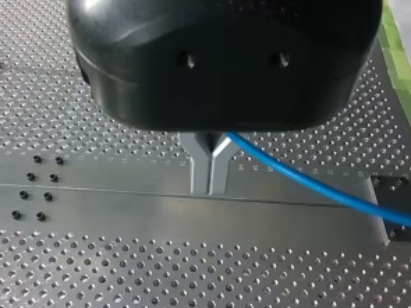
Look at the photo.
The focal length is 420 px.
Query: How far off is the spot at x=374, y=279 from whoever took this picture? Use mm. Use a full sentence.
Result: Looking through the camera, the spot at x=374, y=279 is about 486mm away.
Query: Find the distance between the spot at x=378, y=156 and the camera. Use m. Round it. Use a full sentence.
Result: In this image, the depth of the spot at x=378, y=156 is roughly 0.61m.
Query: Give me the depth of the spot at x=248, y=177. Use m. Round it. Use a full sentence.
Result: The spot at x=248, y=177 is at a depth of 0.57m.
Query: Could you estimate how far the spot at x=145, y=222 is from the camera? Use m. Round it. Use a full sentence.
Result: The distance from the camera to the spot at x=145, y=222 is 0.51m.
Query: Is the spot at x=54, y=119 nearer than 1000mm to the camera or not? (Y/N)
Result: Y
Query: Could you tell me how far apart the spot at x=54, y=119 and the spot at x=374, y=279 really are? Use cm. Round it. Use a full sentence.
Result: In the real scene, the spot at x=54, y=119 and the spot at x=374, y=279 are separated by 47cm, point to point.
